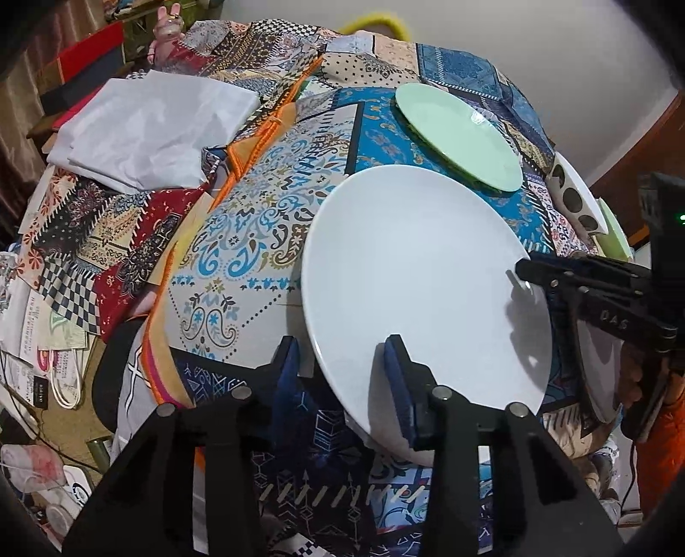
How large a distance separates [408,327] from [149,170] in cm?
44.8

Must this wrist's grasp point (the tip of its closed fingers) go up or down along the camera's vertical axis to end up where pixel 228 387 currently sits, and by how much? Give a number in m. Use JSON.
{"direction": "down", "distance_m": 0.023}

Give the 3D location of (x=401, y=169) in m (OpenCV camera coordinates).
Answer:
(0.038, -0.071, 0.162)

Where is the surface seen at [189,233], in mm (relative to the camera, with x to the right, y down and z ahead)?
(-129, -37, 192)

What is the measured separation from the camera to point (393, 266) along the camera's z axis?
0.14 metres

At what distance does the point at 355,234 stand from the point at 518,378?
0.14 m

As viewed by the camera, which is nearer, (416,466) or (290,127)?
(416,466)

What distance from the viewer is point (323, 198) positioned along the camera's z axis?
16.7 cm

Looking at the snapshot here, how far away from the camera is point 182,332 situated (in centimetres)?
14.3

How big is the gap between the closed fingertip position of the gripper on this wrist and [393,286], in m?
0.04

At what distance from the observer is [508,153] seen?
27.3 cm

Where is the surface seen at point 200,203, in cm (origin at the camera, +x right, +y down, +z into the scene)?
(-14.8, -7.6, 23.7)

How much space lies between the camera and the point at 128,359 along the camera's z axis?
183mm

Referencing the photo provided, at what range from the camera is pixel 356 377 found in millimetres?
104

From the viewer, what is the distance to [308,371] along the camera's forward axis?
0.12m

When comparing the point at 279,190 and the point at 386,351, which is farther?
the point at 279,190

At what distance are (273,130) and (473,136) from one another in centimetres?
25.4

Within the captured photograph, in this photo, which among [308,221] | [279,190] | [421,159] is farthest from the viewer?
[421,159]

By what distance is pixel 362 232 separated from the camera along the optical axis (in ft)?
0.46

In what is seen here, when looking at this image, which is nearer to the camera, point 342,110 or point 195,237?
point 195,237

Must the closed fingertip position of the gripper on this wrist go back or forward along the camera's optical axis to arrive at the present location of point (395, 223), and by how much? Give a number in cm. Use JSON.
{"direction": "forward", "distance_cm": 2.3}

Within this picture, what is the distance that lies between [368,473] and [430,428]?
80 mm

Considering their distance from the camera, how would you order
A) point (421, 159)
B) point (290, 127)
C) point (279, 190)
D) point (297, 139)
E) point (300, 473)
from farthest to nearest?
point (290, 127)
point (297, 139)
point (421, 159)
point (279, 190)
point (300, 473)

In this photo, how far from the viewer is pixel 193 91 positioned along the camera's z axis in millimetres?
340

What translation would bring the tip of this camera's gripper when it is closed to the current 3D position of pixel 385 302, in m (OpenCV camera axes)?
(0.022, -0.022, 0.002)

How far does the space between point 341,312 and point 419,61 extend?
0.80 m

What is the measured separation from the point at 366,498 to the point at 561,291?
0.18 m
